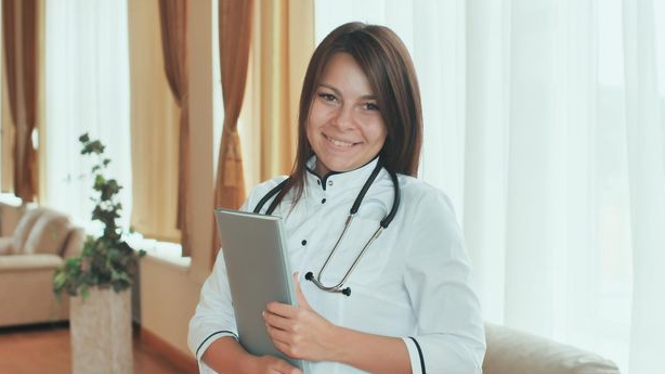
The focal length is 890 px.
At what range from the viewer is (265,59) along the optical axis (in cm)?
414

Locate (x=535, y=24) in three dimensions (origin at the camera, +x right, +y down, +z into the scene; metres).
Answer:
(0.59, -0.47, 2.57)

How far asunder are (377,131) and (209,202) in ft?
10.7

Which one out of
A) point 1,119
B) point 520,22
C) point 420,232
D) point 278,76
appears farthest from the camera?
point 1,119

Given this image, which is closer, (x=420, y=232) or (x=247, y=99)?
(x=420, y=232)

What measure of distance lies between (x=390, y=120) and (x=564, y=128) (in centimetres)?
107

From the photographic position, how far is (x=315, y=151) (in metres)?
1.70

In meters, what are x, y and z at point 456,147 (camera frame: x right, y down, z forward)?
(0.42, -0.13, 2.99)

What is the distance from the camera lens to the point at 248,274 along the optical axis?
155 cm

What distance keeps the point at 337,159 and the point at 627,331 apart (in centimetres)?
118

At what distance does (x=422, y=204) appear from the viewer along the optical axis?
5.06ft

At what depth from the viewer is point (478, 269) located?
2.83 meters

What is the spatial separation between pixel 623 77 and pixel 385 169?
100 centimetres

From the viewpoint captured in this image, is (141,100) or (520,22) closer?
(520,22)

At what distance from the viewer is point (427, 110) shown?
9.98 ft

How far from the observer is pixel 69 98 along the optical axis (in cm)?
757

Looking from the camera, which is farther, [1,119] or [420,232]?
[1,119]

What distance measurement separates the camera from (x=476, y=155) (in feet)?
9.26

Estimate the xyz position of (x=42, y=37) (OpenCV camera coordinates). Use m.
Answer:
(-2.68, -1.38, 8.20)

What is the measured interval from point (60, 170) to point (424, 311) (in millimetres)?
6945

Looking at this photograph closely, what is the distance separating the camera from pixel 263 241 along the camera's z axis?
4.80 feet

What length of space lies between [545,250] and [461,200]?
18.8 inches

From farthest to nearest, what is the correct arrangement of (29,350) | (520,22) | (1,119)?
1. (1,119)
2. (29,350)
3. (520,22)
